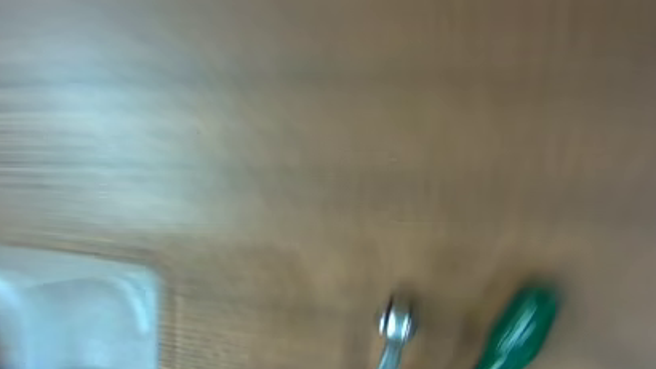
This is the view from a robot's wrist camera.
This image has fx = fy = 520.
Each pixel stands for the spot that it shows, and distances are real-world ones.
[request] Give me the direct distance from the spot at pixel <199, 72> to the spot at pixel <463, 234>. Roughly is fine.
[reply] 5 inches
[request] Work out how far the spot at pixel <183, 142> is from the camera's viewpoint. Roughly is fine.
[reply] 10 inches
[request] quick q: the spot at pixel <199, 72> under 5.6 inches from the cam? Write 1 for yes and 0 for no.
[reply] 0
